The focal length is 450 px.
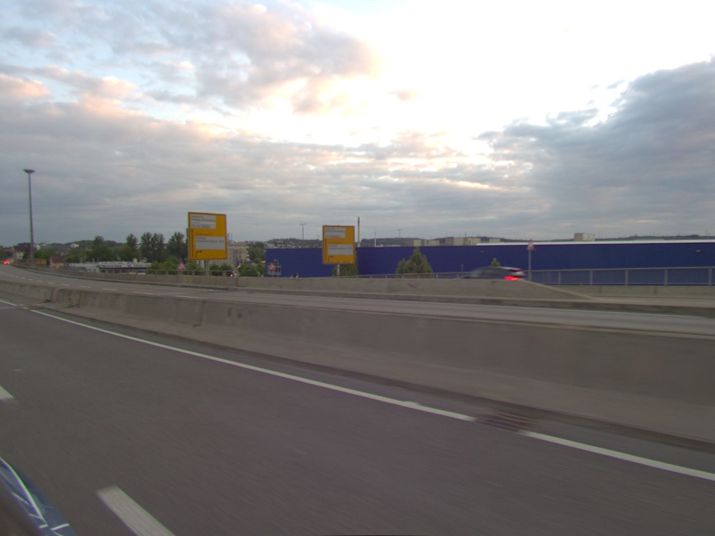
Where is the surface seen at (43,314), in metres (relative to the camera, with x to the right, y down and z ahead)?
(-11.43, 1.64, 16.80)

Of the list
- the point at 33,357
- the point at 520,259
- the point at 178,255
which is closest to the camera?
the point at 33,357

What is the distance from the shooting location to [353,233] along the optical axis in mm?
42632

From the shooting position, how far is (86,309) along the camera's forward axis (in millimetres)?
16963

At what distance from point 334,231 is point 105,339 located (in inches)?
1274

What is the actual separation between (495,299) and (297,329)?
30.7ft

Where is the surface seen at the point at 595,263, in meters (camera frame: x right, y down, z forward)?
(27.81, -0.47, 50.66)

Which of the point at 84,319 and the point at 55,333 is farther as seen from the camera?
the point at 84,319

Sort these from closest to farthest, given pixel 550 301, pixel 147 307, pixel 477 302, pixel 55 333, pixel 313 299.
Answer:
pixel 55 333
pixel 147 307
pixel 550 301
pixel 477 302
pixel 313 299

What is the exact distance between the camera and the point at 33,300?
22807 mm

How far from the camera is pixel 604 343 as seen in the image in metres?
4.62

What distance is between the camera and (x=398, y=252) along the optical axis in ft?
228

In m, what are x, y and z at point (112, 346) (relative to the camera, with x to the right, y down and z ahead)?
(-5.05, 1.57, 9.48)

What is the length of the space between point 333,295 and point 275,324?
11899mm

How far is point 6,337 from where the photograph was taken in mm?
11035

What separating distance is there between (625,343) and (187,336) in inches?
331

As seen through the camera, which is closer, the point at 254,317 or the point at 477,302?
the point at 254,317

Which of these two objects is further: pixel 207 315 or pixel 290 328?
pixel 207 315

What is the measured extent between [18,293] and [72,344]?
71.5 feet

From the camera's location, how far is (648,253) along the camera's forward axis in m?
47.2

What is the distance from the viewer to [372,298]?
61.5 ft

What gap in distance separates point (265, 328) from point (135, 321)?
5985mm

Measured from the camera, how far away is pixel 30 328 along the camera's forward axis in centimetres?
1265
